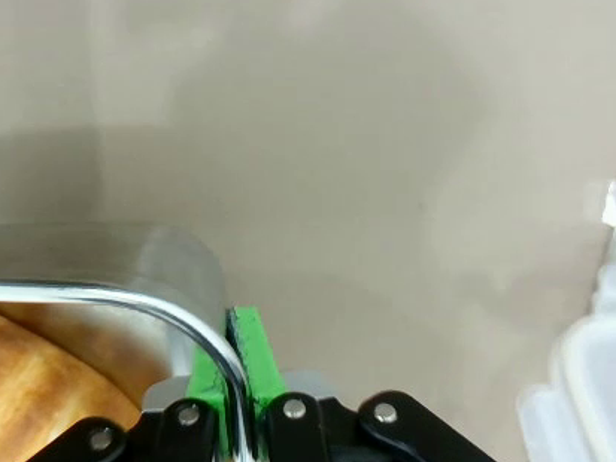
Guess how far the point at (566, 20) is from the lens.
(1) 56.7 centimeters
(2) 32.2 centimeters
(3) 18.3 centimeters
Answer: (3)
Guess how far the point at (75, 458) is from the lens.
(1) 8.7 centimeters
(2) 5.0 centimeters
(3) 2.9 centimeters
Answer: (1)
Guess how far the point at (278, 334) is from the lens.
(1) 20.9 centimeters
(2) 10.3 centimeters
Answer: (1)
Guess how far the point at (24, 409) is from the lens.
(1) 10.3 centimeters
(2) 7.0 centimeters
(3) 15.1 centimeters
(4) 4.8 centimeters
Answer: (3)
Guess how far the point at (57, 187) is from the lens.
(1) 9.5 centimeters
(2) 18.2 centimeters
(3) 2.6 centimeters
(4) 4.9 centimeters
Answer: (2)
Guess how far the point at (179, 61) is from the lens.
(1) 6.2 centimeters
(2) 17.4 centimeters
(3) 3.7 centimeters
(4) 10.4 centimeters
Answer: (2)
